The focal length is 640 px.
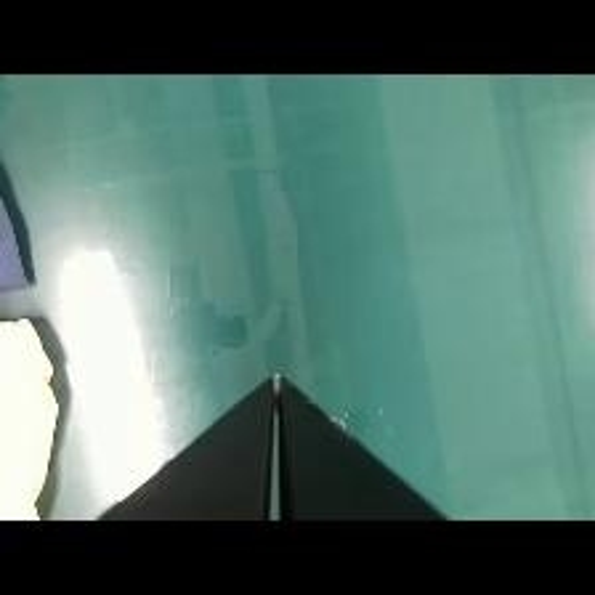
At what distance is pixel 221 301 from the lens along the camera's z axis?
0.438m

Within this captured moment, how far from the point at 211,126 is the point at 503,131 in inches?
8.27

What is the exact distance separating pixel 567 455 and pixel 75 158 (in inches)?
16.15

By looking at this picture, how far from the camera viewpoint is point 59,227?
1.401 ft

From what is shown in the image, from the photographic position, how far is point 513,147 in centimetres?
46.2

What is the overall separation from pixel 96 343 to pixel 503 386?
0.290 metres

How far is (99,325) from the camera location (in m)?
0.430

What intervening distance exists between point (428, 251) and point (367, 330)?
0.235 ft

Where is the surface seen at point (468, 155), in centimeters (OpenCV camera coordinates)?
(13.7, -10.9, 45.8)

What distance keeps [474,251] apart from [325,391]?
0.483 ft

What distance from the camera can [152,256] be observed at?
1.420ft

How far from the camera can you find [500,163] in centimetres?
46.1

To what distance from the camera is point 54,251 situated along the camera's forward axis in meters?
0.427

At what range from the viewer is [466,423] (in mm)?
463

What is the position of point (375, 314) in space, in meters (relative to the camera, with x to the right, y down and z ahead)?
(0.069, 0.005, 0.450)

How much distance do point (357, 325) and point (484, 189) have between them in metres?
0.135

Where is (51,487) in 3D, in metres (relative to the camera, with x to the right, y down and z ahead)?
(-0.152, 0.121, 0.430)

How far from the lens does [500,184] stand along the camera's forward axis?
0.461 m
